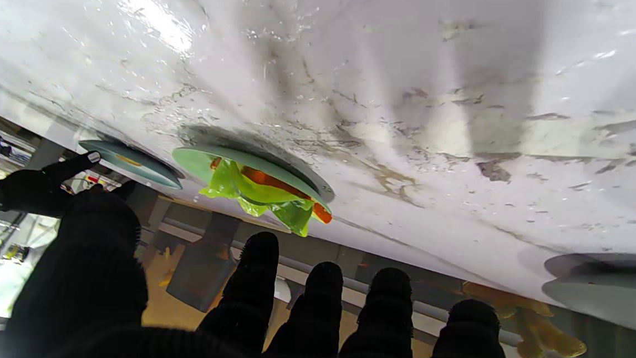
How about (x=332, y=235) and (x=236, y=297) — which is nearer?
(x=236, y=297)

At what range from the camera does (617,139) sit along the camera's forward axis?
11.7 cm

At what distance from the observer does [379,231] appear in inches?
15.76

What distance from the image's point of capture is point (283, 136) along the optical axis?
8.80 inches

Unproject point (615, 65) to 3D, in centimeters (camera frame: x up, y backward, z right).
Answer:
(3.3, -9.2, 8.6)

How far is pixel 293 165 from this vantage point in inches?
10.84

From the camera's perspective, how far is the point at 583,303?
0.901 feet

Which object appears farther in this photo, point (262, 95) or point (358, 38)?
point (262, 95)

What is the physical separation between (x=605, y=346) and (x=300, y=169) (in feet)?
1.510

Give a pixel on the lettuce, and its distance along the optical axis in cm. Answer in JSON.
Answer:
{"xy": [252, 193], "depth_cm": 25.6}

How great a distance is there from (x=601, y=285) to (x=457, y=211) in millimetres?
101

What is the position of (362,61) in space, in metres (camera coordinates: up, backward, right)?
(0.048, -0.126, 0.018)

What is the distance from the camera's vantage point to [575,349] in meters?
0.408

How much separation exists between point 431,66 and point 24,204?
0.521 metres

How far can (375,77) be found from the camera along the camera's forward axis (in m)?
0.132

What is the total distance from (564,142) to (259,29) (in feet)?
0.443

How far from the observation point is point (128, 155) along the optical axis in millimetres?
460

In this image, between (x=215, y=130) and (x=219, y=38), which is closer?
(x=219, y=38)
